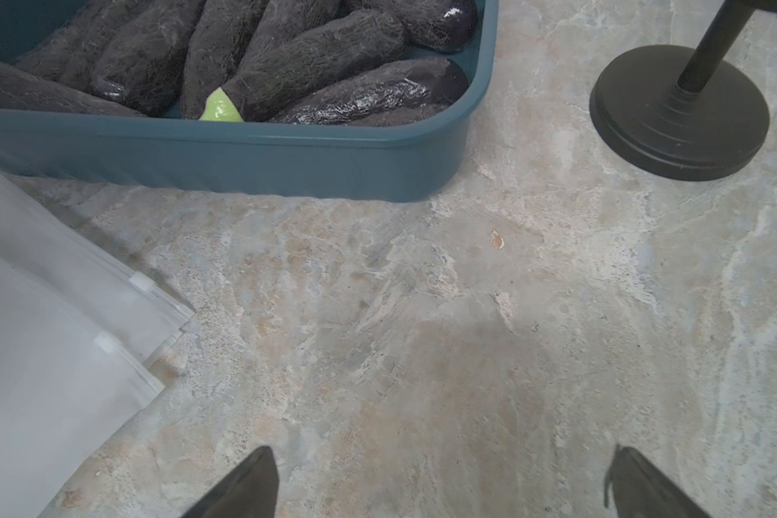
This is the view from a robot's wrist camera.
- Along the direction of approach, how far does the eggplant seen at (305, 59) lie ahead of the tips?
[a] 0.398 m
[b] 0.096 m
[c] 0.810 m
[d] 0.195 m
- d
- Say whether I should move up or down, in my camera's view, to point at the tub seen at (278, 160).
[a] up
[b] down
- a
- To center the gripper on the tub seen at (278, 160), go left or right?
[a] left
[b] right
- a
- How much up or down, in tool terms, separates the jaws' aim from the eggplant seen at (305, 59)?
[a] 0.089 m down
[b] 0.089 m up
- b
- distance from camera to the tub seen at (278, 160)?
[a] 0.185 m
[b] 0.379 m
- a
